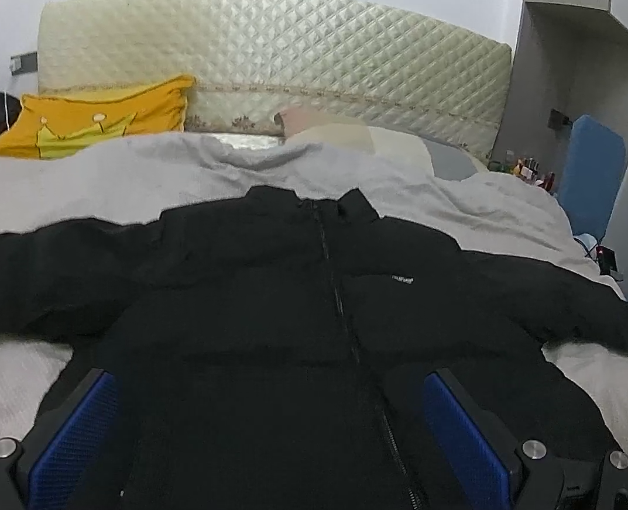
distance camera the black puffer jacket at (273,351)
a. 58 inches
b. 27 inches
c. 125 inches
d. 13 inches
d. 13 inches
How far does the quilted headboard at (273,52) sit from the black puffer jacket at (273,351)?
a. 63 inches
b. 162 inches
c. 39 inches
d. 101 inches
c. 39 inches
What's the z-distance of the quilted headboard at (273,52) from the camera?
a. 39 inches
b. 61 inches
a. 39 inches
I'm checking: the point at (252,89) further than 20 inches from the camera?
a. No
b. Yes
b. Yes
